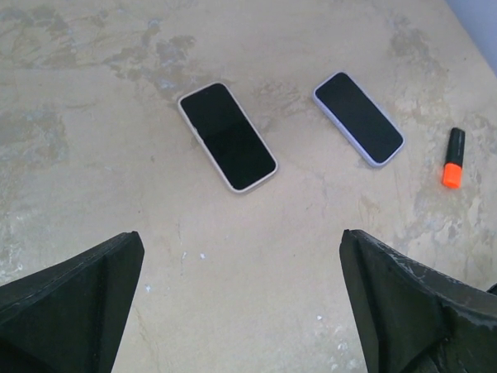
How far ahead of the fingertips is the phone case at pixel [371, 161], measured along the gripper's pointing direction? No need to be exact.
29 centimetres
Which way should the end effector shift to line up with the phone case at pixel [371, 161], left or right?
Right
